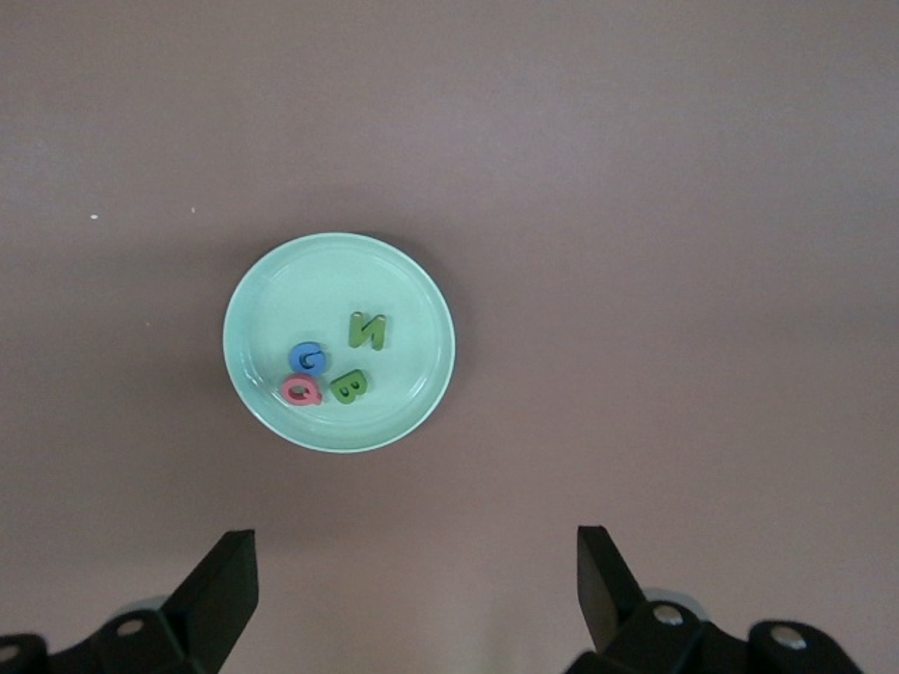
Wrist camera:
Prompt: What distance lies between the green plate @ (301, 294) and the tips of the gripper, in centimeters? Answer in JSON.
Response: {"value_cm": 34.6}

